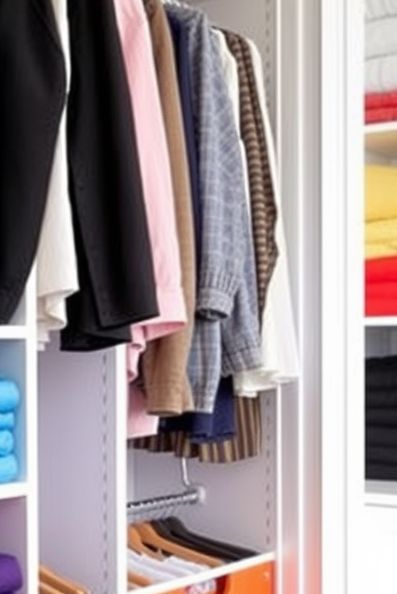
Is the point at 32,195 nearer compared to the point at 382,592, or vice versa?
the point at 32,195

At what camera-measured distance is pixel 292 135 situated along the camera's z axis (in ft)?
7.43

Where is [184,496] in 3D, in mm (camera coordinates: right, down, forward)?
(-30, 410, 2278)

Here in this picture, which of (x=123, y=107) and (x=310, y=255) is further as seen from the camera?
(x=310, y=255)

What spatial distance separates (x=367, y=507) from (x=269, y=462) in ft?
2.17

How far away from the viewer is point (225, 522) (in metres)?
2.32

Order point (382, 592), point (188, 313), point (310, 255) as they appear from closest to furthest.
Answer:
1. point (188, 313)
2. point (310, 255)
3. point (382, 592)

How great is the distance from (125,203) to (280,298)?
52cm

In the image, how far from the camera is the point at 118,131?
5.67 feet

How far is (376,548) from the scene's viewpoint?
2809 millimetres

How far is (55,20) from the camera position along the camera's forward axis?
1.64m

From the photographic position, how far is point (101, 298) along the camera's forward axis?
1686 millimetres

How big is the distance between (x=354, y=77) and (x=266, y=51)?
0.62ft

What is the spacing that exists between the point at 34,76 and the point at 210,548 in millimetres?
1064

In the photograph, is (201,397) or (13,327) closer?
(13,327)

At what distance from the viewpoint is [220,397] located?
2059mm

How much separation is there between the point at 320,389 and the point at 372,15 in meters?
1.53

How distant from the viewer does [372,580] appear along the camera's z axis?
2808 millimetres

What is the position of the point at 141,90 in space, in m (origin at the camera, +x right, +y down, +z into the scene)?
(-0.09, -0.34, 1.87)

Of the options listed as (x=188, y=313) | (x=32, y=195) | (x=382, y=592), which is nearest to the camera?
(x=32, y=195)

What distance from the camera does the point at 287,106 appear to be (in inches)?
89.6

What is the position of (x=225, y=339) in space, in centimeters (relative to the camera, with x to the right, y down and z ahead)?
(5, 8, 201)

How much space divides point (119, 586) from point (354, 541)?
63 centimetres
